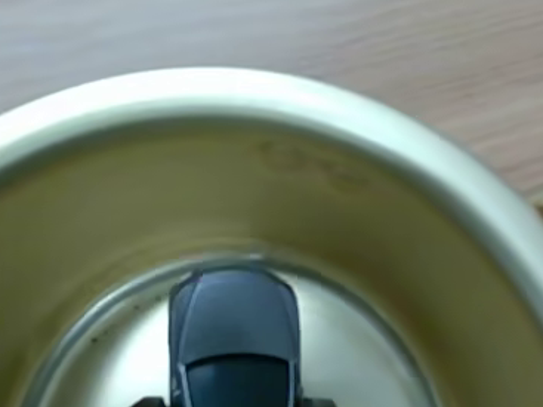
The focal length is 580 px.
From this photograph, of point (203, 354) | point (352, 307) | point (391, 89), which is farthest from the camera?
point (391, 89)

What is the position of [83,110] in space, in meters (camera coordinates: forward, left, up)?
(0.120, 0.038, 0.019)

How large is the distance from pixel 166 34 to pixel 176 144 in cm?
10.3

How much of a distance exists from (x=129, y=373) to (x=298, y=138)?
0.089 metres

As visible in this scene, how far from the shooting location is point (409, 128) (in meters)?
0.115

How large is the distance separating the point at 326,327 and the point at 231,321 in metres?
0.066

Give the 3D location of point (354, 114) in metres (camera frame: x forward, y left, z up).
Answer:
(0.116, -0.017, 0.017)

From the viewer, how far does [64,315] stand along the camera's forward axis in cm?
16.1

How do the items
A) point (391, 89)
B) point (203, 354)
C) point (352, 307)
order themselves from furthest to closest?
point (391, 89), point (352, 307), point (203, 354)

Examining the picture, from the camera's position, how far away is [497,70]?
0.669 feet

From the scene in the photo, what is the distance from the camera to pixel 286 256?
0.168 m

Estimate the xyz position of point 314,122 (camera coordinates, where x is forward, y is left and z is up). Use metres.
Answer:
(0.117, -0.009, 0.016)

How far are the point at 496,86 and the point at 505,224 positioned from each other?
11.1 centimetres

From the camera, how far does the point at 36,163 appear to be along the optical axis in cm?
12.1

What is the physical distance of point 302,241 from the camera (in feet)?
0.527

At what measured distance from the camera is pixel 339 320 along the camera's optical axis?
6.53 inches

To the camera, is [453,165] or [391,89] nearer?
[453,165]

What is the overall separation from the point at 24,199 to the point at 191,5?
12.1 cm

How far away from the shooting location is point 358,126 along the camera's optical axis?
115mm

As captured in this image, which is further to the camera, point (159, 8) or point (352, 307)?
point (159, 8)

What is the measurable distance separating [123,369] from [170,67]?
108 millimetres

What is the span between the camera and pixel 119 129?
12.2 cm
